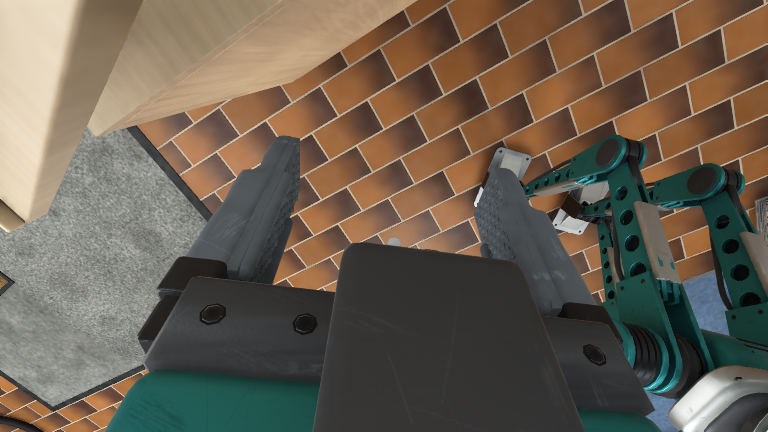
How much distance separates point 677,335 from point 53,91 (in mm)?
641

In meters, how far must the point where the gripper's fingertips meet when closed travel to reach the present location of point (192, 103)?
0.389

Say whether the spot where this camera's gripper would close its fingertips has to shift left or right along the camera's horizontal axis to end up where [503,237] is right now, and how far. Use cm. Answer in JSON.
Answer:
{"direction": "right", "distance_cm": 4.2}

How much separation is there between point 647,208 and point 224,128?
3.578ft

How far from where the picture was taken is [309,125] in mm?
1050

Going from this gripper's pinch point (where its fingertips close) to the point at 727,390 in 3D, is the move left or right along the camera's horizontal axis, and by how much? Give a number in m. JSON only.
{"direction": "right", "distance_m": 0.394}

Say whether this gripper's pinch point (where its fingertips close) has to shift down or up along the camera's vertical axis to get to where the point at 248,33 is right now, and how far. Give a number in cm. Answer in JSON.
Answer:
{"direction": "up", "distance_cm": 14.3}

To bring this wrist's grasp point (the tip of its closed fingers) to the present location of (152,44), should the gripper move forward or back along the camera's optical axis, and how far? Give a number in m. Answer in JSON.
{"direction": "forward", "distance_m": 0.129}

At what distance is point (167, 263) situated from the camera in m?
1.289

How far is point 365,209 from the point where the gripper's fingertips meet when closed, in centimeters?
101.3

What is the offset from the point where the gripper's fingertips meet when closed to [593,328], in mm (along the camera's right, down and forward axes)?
(43, 43, -80)

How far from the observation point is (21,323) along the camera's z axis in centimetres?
145.0

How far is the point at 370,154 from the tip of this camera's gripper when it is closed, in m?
0.944

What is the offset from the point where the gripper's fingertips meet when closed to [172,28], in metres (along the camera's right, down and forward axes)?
(-0.179, -0.138, 0.124)

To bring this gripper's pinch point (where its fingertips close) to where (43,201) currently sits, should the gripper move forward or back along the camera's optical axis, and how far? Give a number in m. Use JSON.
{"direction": "forward", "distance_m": 0.066}

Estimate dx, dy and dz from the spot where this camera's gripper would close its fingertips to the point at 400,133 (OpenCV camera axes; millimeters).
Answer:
(47, -238, 894)

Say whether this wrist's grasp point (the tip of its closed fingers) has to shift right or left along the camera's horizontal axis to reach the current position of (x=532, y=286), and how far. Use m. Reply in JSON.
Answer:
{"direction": "right", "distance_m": 0.040}

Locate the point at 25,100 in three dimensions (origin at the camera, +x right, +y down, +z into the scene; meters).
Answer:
(-0.115, -0.037, 0.109)

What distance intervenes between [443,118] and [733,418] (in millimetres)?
855

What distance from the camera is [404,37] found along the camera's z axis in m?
0.937
